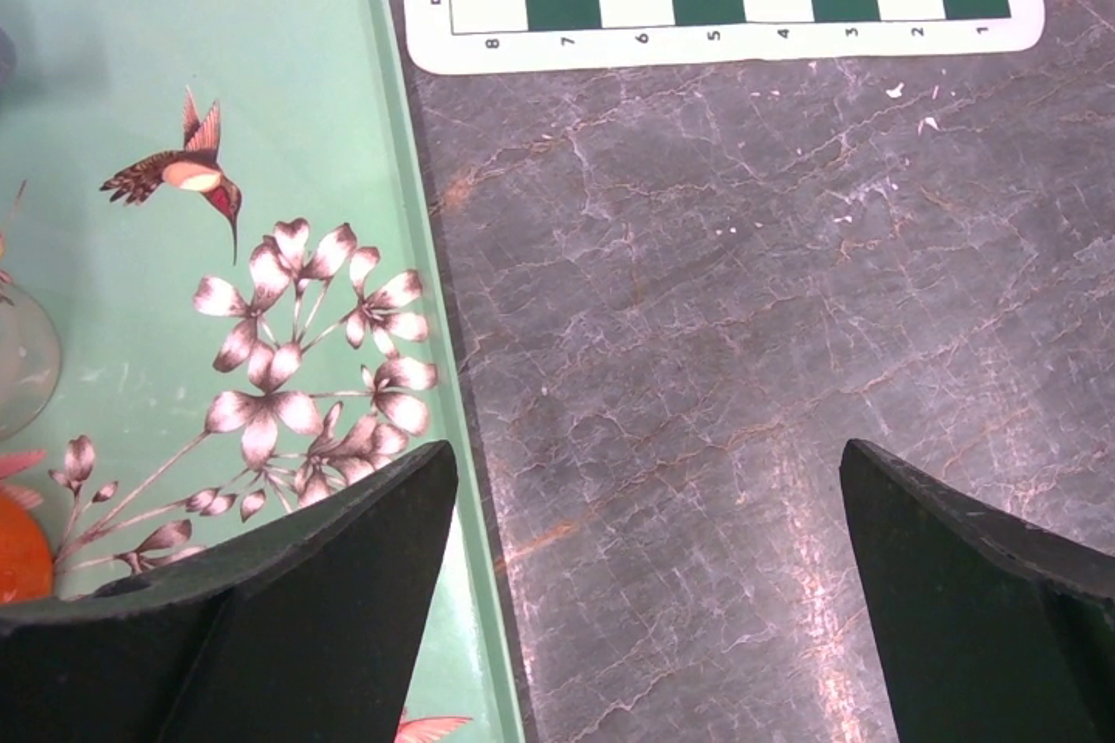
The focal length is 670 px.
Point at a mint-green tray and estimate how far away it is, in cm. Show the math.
Position in the image: (282, 58)
Endpoints: (46, 409), (448, 334)
Size in pixels = sqrt((448 - 46)^2 + (409 - 334)^2) = 409 px
True size: about 17.5 cm
Distance = focal length * true size / size in pixels = 670 * 17.5 / 409 = 28.7 cm
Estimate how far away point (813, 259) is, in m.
0.337
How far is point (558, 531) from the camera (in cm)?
31.0
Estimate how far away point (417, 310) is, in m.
0.308
